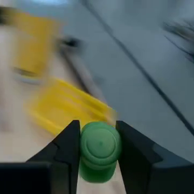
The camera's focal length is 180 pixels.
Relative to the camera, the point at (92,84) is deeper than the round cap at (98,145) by 41 cm.
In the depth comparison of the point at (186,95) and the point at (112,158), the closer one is the point at (112,158).
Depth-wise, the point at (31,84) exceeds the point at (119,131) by 34 cm.
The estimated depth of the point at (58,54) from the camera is 54 cm.
